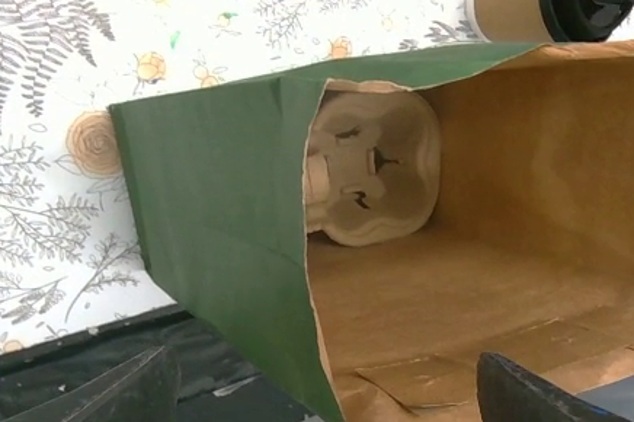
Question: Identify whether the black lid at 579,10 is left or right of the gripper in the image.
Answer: right

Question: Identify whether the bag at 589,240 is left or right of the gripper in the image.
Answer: right

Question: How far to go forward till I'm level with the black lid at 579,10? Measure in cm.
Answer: 31.4

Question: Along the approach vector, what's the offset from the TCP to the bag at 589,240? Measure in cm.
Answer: 14.2

